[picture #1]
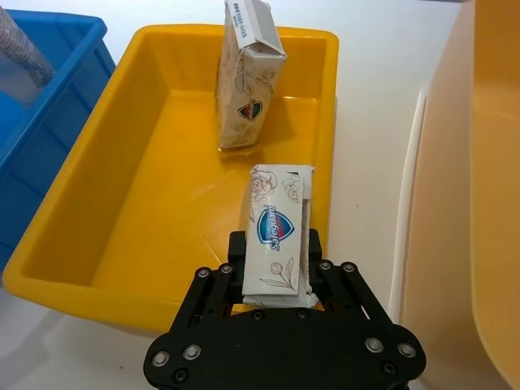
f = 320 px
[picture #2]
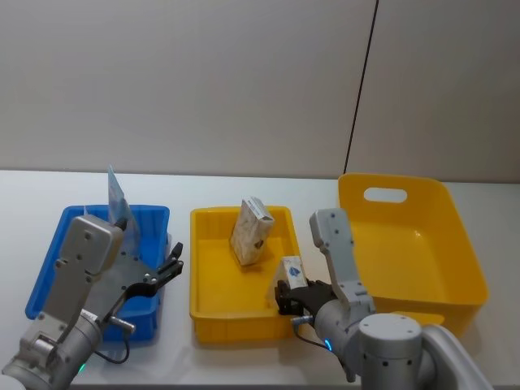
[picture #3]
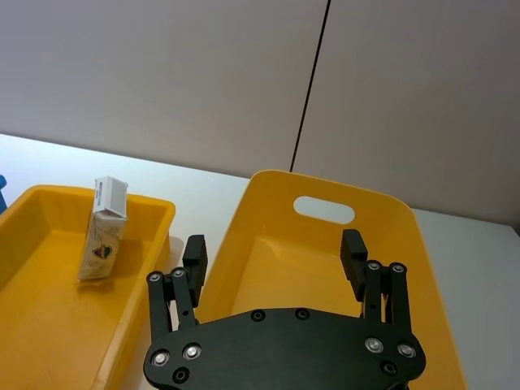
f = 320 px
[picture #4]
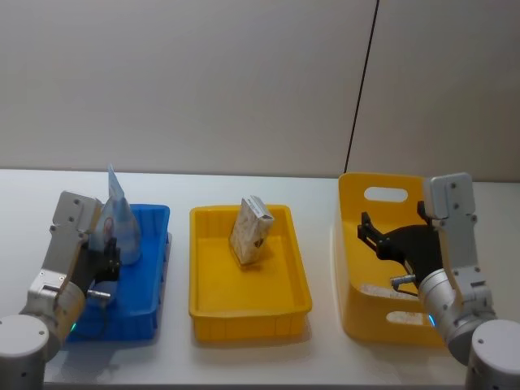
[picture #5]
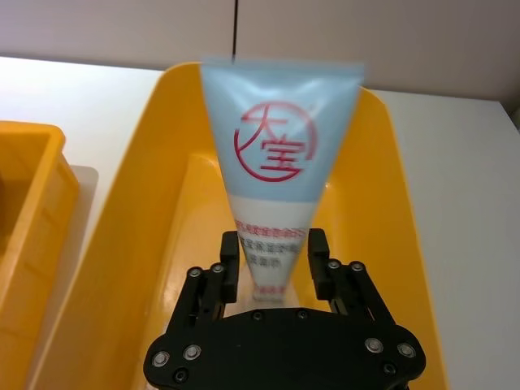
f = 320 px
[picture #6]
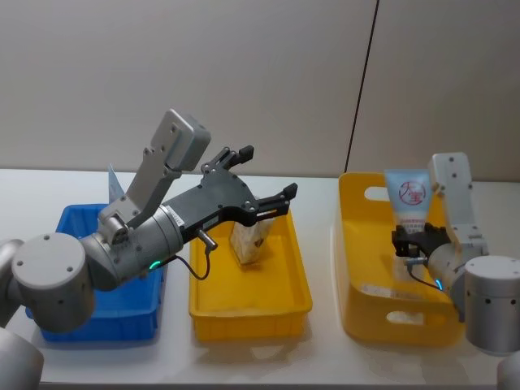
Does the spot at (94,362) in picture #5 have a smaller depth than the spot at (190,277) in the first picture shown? yes
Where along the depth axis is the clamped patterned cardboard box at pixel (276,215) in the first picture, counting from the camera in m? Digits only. 0.155
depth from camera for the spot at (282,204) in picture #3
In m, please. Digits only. 0.429
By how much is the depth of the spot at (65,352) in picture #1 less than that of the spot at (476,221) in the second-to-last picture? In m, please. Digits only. 0.155
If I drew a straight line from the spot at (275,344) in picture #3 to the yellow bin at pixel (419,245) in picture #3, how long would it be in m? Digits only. 0.293
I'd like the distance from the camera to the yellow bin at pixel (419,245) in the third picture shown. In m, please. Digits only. 0.350
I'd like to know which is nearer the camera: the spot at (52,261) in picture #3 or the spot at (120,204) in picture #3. spot at (120,204) in picture #3
